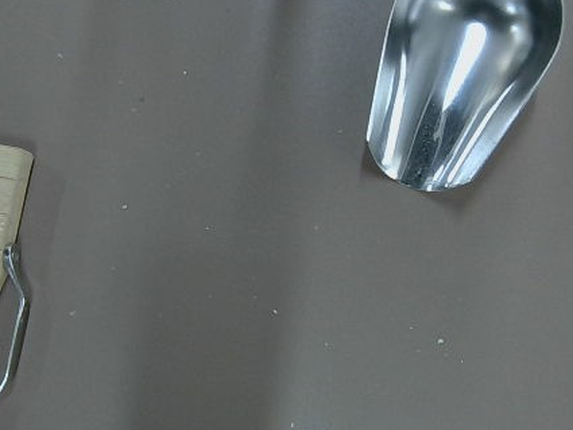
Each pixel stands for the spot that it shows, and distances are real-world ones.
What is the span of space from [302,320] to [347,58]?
16.9cm

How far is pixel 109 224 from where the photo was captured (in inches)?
15.78

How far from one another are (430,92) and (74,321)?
10.30 inches

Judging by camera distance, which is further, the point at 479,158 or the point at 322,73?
the point at 322,73

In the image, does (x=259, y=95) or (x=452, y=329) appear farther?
(x=259, y=95)

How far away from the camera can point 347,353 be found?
0.381 metres

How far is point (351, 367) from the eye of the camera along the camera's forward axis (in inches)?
14.96

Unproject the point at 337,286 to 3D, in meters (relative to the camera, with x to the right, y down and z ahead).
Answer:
(0.032, 0.044, 0.386)

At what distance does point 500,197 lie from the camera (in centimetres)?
38.5

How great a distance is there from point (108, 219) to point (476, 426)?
26.1 cm

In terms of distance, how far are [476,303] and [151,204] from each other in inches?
8.36

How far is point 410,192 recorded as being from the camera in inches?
15.32

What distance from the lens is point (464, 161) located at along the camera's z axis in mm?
366

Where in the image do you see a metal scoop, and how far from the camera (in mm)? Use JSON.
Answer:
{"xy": [465, 61], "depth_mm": 369}

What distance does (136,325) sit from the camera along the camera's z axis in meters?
0.392

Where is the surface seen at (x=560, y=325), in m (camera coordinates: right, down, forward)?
(0.165, 0.067, 0.374)

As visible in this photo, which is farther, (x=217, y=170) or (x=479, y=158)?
(x=217, y=170)

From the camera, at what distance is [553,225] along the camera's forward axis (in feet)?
1.248
